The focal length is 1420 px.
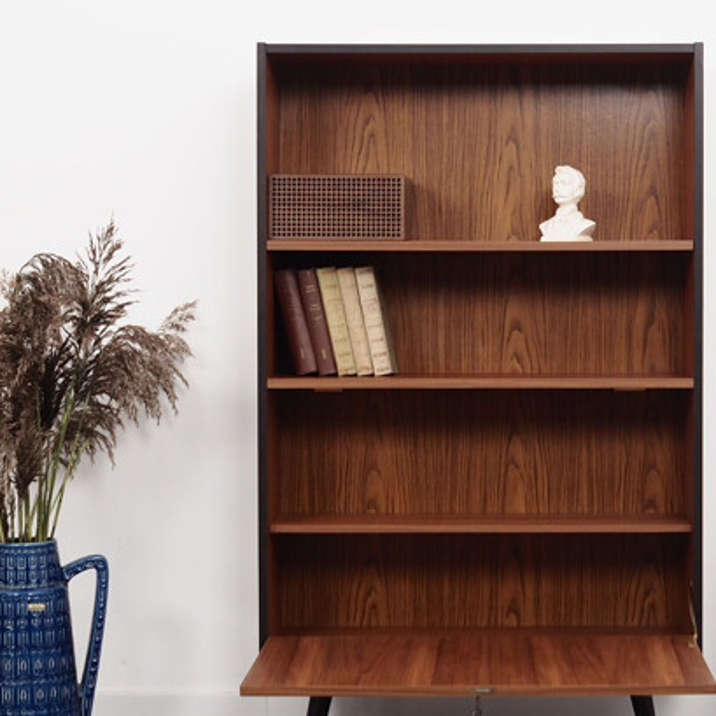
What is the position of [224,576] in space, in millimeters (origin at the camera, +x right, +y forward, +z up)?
(-388, 4179, -641)

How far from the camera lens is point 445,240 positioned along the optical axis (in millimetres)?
3932

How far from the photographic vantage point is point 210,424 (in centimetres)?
418

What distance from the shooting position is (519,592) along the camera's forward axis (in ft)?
13.3

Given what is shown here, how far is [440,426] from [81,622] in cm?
122

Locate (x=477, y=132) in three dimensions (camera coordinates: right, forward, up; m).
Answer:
(0.34, 4.04, 0.64)

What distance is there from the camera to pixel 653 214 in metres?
4.00

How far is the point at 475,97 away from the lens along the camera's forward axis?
4.03 meters

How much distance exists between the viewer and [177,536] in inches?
165

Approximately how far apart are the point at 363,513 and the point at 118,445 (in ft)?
2.44

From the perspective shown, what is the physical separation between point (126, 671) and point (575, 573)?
135 cm

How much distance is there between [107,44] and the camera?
4.21 meters

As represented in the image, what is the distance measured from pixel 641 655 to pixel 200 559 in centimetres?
134

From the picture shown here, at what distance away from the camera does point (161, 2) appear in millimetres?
4189

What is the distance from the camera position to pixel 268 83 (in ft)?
12.7

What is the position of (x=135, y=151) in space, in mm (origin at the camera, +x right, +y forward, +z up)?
(-637, 4188, 594)

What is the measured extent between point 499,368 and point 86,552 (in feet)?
4.35

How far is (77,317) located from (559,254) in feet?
4.37
